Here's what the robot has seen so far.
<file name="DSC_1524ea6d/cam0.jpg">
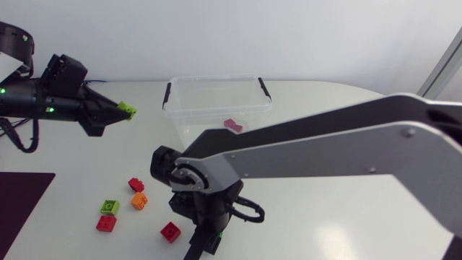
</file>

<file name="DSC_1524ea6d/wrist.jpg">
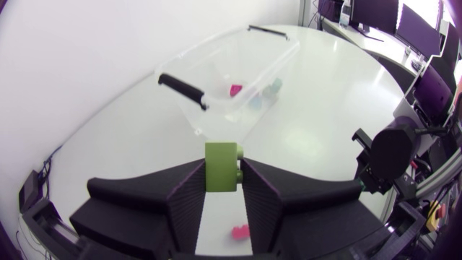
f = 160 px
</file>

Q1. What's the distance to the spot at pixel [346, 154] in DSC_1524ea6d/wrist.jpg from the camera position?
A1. 31.1 cm

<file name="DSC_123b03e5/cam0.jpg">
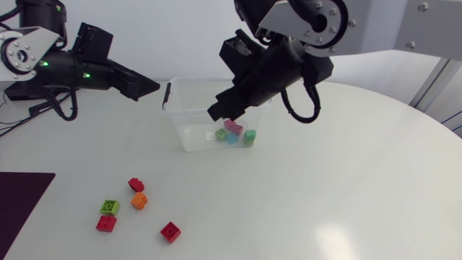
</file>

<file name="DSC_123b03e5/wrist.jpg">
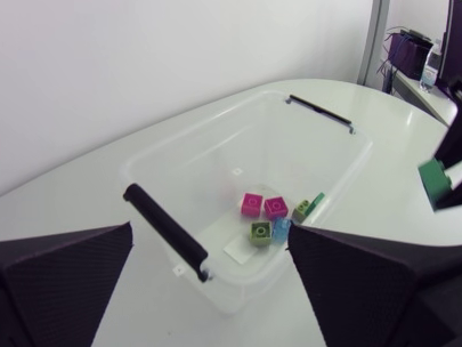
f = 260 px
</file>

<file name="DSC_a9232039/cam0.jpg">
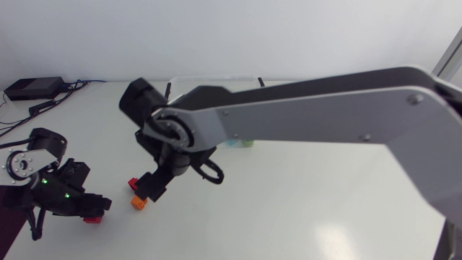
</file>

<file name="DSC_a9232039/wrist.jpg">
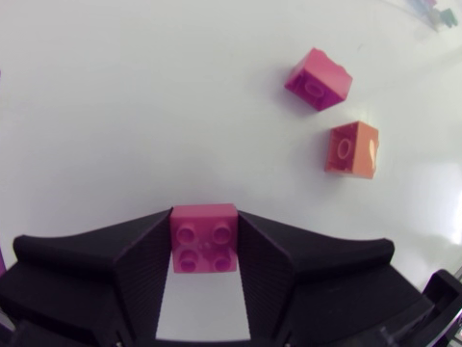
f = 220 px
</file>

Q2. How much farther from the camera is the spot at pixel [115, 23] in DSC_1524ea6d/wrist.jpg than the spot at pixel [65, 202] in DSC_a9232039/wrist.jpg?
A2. 27.6 cm

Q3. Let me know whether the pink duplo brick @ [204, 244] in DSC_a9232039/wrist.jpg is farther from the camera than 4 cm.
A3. yes

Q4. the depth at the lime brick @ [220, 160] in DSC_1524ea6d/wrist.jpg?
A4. 9.9 cm

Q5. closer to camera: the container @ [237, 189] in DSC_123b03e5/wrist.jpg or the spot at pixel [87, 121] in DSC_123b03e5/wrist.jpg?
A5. the container @ [237, 189] in DSC_123b03e5/wrist.jpg

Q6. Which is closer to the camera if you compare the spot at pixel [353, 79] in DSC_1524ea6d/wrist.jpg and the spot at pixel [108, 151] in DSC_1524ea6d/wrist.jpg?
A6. the spot at pixel [108, 151] in DSC_1524ea6d/wrist.jpg

